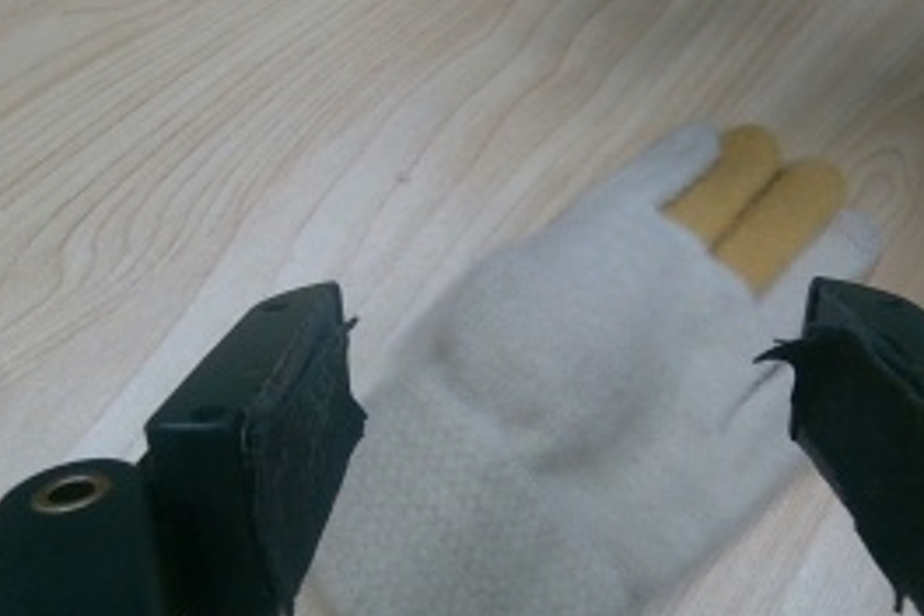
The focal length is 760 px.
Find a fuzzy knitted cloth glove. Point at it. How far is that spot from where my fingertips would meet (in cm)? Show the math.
Where the fingertips would meet: pixel (558, 317), depth: about 10.8 cm
Fuzzy knitted cloth glove: pixel (572, 456), depth: about 17.6 cm
Forward = object depth - fingertip depth = 17.6 - 10.8 = 6.8 cm
Right of the fingertips: about 0.6 cm
Down from the fingertips: about 2.9 cm
Straight-line distance = sqrt(forward^2 + right^2 + down^2) = sqrt(6.8^2 + 0.6^2 + 2.9^2) = 7.4 cm
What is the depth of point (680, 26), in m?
0.284
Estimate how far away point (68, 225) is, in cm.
20.3
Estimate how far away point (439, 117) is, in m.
0.242
